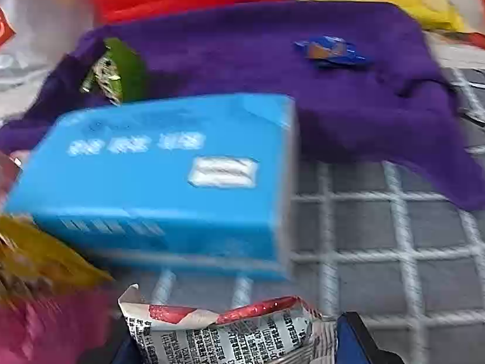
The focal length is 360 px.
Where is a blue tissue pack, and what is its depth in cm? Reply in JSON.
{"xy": [180, 184], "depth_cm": 15.1}
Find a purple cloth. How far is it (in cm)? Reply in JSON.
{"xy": [392, 110], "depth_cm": 18.6}
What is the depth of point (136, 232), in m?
0.157
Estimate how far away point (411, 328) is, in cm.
15.0
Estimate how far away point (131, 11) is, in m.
0.368
